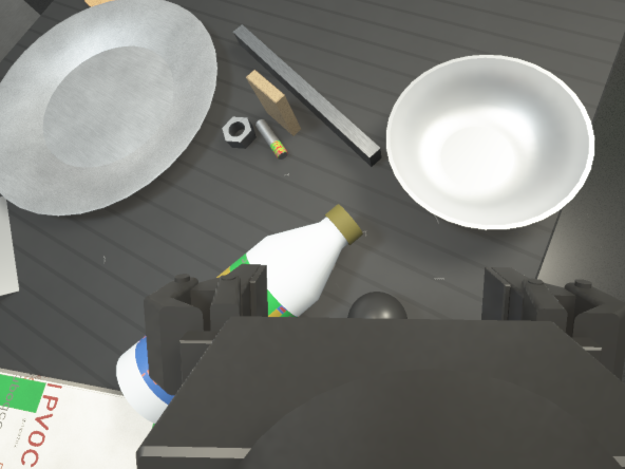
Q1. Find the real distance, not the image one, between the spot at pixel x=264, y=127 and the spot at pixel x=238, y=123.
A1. 0.027 m.

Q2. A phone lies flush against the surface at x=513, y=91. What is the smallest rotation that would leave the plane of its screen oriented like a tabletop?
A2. 49 degrees.

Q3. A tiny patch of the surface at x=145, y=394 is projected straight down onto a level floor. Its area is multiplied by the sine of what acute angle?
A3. 68 degrees.

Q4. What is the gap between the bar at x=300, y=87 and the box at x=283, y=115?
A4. 0.019 m.

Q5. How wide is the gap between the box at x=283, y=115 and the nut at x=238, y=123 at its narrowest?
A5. 0.019 m.

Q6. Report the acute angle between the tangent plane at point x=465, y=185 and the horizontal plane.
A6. 1 degree.

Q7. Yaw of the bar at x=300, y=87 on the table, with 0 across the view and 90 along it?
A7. 50 degrees.

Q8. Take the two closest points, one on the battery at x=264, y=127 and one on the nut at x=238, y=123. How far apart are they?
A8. 0.004 m.

